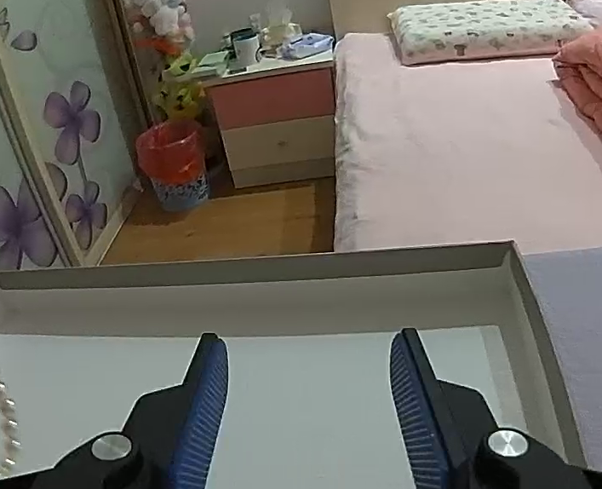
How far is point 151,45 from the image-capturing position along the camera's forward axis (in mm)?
1902

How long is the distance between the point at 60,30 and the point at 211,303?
66.39 inches

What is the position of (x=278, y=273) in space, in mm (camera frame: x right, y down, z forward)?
(-12, 16, 278)

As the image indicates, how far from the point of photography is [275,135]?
187.1cm

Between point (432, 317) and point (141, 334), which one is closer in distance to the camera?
point (432, 317)

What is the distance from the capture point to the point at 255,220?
5.938 feet

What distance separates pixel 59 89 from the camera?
1.565 metres

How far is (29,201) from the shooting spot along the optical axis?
4.690 feet

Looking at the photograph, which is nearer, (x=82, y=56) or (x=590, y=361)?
(x=590, y=361)

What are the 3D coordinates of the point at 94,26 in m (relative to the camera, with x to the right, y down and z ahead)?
(-0.801, -0.827, 1.794)

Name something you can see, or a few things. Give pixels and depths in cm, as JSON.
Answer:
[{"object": "white tray", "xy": [532, 316], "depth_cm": 21.3}]

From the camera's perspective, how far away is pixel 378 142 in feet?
3.780

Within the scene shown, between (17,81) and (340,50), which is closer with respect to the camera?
(17,81)

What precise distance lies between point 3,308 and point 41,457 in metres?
0.132

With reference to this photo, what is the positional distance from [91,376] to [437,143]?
97.6cm

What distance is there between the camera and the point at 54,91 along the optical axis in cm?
153.5

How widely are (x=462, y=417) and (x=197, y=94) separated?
198.5 centimetres

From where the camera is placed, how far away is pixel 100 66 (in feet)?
6.079
